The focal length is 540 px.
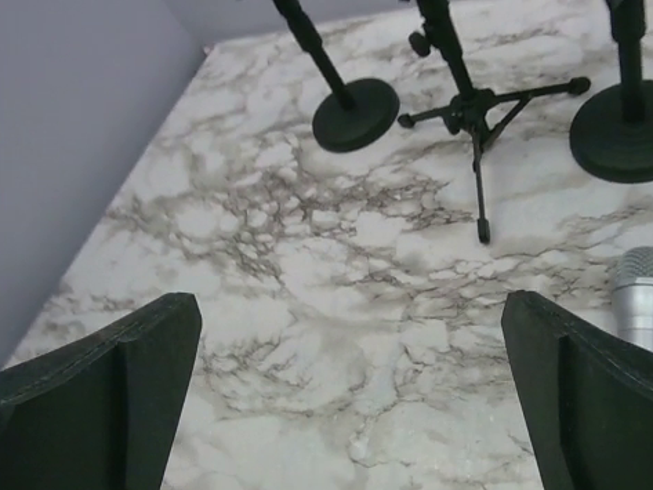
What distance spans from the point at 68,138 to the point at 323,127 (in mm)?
394

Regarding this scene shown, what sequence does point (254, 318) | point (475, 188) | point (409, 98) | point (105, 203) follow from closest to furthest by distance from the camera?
point (475, 188)
point (254, 318)
point (409, 98)
point (105, 203)

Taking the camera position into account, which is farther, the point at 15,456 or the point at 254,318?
the point at 254,318

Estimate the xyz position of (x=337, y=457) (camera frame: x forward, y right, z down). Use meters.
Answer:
(0.431, 0.009, 0.168)

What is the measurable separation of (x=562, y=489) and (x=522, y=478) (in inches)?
11.36

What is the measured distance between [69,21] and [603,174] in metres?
0.736

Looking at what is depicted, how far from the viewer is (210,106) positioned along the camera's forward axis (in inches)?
32.30

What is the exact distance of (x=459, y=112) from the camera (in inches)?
18.88

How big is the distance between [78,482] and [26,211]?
0.760 meters

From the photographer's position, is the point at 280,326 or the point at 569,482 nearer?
the point at 569,482

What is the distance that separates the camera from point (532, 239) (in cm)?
44.8

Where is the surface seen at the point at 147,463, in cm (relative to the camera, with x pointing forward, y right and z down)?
(11.9, -3.8, 4.6)

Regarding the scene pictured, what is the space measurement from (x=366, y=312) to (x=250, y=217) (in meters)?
0.214

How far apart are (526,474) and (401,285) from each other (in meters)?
0.189

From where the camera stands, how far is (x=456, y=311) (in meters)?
0.447

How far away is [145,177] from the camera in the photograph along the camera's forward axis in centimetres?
79.7

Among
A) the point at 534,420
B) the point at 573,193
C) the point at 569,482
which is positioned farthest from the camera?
the point at 573,193

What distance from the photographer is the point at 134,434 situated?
11.3 cm

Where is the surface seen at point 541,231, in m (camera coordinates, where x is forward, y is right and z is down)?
(0.448, 0.184, -0.012)

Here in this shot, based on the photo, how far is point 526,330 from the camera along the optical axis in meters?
0.127

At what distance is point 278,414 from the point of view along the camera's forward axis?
0.478 meters

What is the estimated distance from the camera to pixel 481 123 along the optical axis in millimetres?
479

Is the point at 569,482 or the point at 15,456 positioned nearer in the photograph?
the point at 15,456
